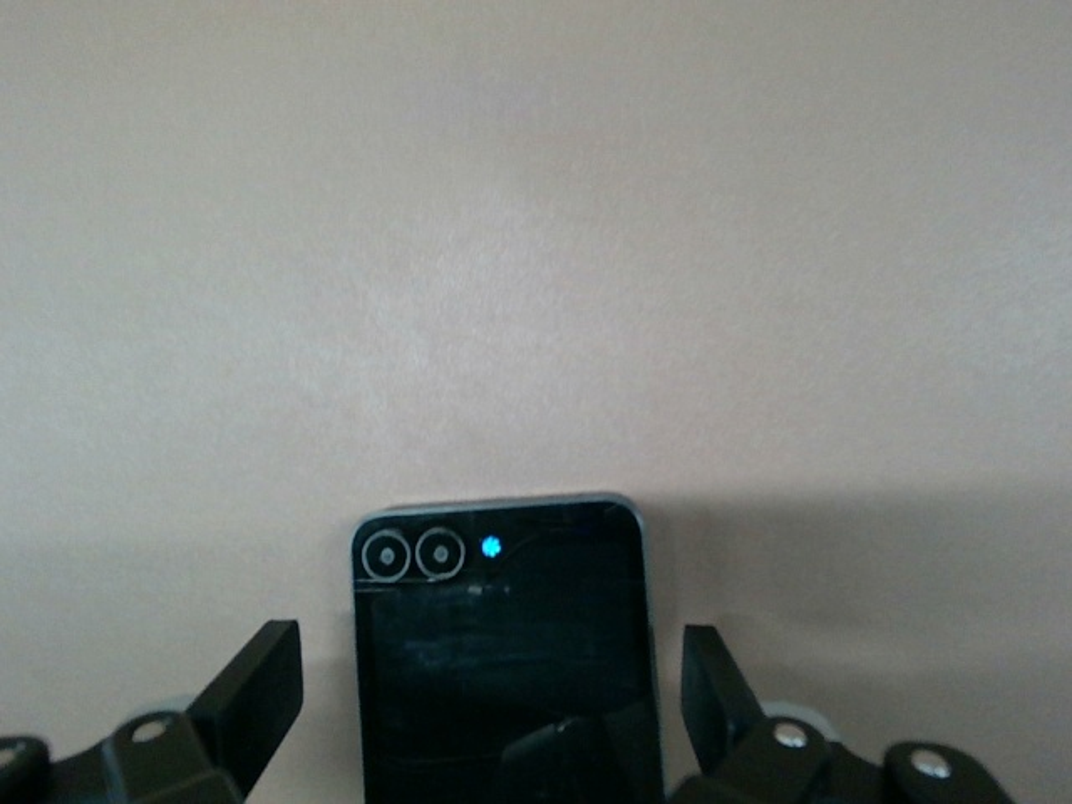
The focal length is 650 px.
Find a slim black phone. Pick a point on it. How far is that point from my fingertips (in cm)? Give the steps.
Where the fingertips would meet: at (497, 640), depth ≈ 16.4 cm
Slim black phone: at (505, 627), depth ≈ 16.0 cm
Forward = object depth − fingertip depth = 16.0 − 16.4 = -0.4 cm
Right of the fingertips ≈ 0.2 cm
Down from the fingertips ≈ -0.5 cm
Straight-line distance = √(forward² + right² + down²) = √((-0.4)² + 0.2² + (-0.5)²) = 0.7 cm
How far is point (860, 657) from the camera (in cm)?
16.2
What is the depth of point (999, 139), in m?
0.166
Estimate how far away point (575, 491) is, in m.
0.172
